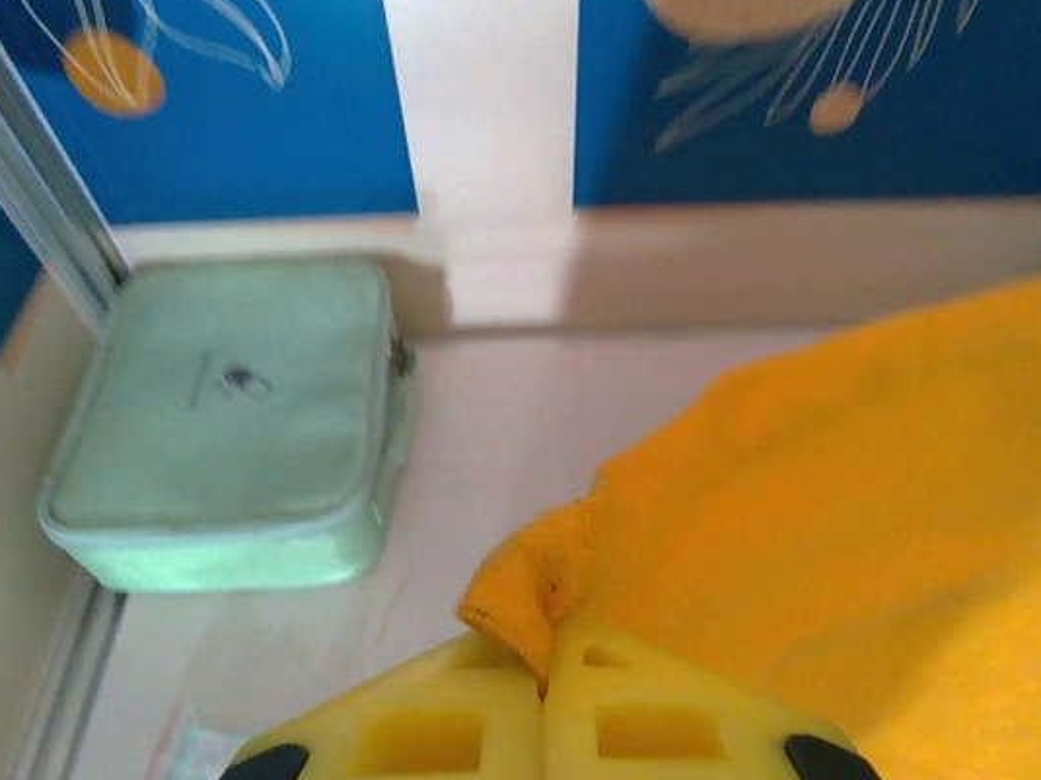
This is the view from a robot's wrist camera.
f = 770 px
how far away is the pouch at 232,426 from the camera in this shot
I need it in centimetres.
About 54.3 cm
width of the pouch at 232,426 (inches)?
About 9.6 in
